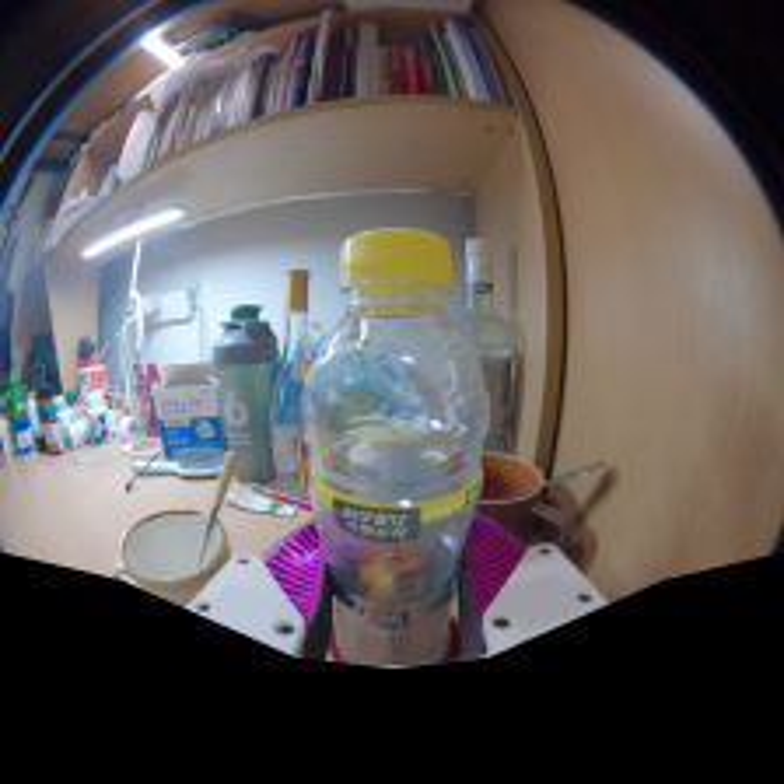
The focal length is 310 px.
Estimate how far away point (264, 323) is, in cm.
37.5
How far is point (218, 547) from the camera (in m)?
0.16
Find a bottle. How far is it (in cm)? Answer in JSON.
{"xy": [397, 407], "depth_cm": 7.5}
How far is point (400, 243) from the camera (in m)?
0.08
